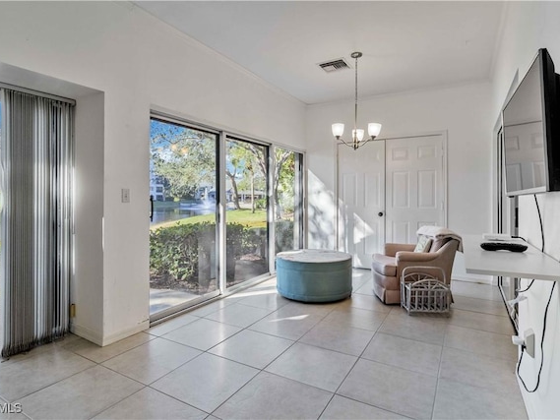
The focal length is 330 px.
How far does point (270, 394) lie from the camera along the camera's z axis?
2044mm

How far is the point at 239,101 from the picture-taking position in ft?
14.0

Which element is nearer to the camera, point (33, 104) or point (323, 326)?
point (33, 104)

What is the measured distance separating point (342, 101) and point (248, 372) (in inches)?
186

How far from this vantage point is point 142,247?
301 cm

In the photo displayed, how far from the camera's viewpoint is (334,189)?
19.2 feet

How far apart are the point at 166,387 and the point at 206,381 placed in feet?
0.82

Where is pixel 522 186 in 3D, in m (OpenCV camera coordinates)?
(1.23, -0.12, 1.72)

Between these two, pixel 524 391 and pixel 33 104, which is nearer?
pixel 524 391

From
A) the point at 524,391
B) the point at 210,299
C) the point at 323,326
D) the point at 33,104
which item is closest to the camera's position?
the point at 524,391

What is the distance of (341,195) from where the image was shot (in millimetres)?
5830

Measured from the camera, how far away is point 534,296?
1.87 metres

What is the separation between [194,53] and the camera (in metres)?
3.55

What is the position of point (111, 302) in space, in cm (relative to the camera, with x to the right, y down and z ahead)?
(-143, 78, 274)

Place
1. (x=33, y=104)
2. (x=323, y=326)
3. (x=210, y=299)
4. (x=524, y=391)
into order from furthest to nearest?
(x=210, y=299) > (x=323, y=326) > (x=33, y=104) > (x=524, y=391)

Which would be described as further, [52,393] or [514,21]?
[514,21]

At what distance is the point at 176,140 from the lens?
3510mm

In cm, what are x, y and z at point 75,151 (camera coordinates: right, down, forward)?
(-180, -51, 284)

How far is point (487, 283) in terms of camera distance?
4734 mm

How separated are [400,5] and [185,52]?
2112 mm

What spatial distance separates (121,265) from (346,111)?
4.40 metres

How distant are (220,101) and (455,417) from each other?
3613 mm

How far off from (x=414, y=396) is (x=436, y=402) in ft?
0.39
